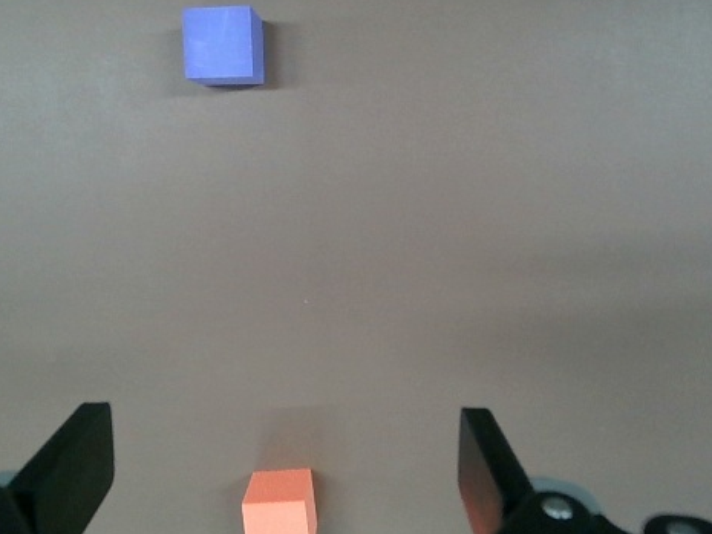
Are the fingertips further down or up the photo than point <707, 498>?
up
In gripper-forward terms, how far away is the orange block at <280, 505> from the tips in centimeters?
35.9
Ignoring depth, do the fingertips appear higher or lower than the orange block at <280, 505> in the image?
higher
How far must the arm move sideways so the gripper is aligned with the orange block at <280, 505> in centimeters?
3.2 left
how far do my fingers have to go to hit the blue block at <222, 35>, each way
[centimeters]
7.7 left / 16.1 up / 36.0 forward
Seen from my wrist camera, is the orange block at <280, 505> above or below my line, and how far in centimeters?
26.7 down
